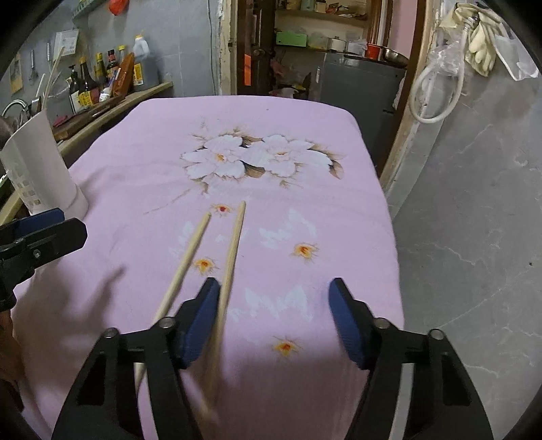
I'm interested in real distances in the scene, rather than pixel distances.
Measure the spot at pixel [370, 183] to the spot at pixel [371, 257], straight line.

9.9 cm.

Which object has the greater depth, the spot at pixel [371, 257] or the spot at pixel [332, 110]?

The spot at pixel [332, 110].

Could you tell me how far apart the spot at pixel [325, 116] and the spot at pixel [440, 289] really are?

61.2 cm.

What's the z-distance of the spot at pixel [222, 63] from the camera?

55.3 cm.

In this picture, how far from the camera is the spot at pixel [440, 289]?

48.1 cm.

